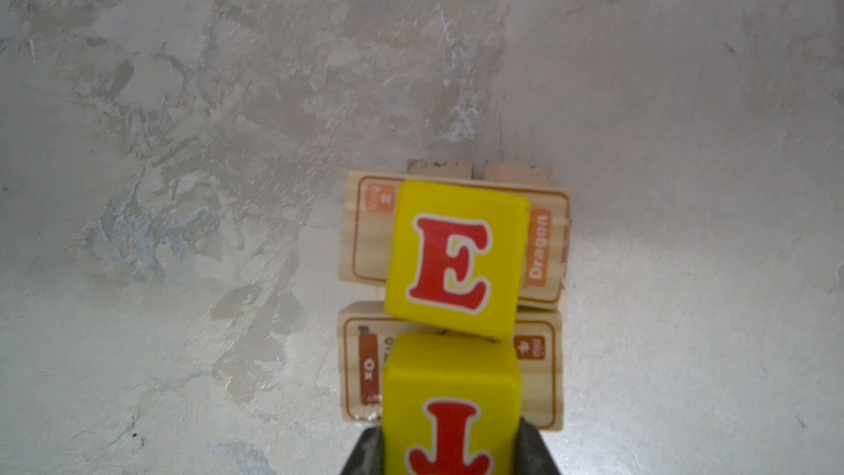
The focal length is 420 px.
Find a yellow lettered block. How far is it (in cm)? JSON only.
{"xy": [452, 377], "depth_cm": 8.8}
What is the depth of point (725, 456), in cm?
16.8
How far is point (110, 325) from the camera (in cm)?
21.2
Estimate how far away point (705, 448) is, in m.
0.169
